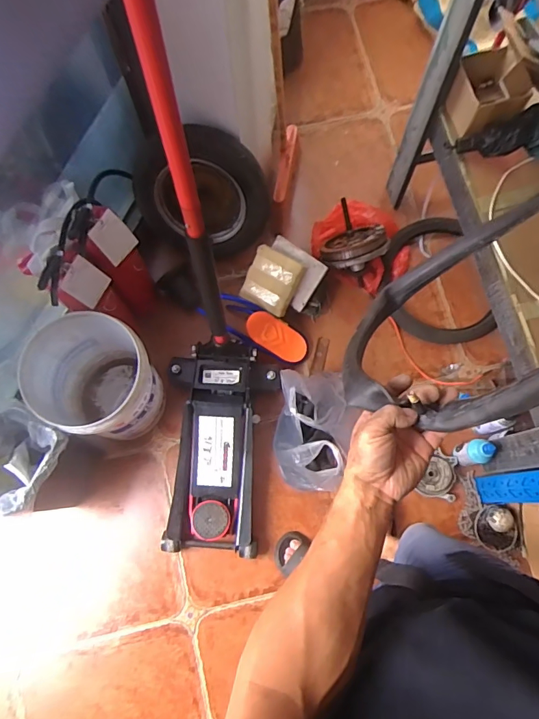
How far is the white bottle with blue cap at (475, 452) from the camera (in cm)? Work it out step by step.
Edges: (456, 463), (495, 444)
Real size: about 12.3 cm
Apparent size = sqrt((495 - 456)^2 + (463 - 444)^2) = 43 px
Focal length: about 440 px
Depth = focal length * real size / apparent size = 440 * 12.3 / 43 = 125.9 cm
